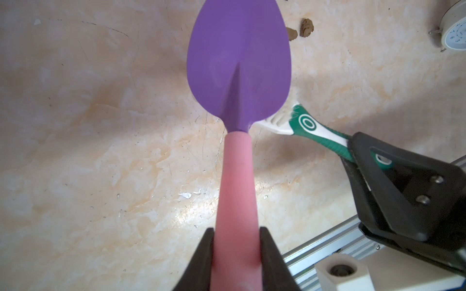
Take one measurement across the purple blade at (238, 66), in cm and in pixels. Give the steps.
Physical size ≈ 7.3 cm
Edges: (187, 66), (290, 66)
Size in pixels = 290 - 187 = 103 px
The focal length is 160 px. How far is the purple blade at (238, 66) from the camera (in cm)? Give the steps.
Depth = focal length * physical size / size in pixels = 160 * 7.3 / 103 = 11.3 cm
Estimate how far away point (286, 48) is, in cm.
11.4
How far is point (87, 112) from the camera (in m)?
0.197
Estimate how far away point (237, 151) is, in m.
0.096
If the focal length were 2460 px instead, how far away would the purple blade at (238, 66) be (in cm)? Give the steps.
Depth = focal length * physical size / size in pixels = 2460 * 7.3 / 103 = 174.3 cm
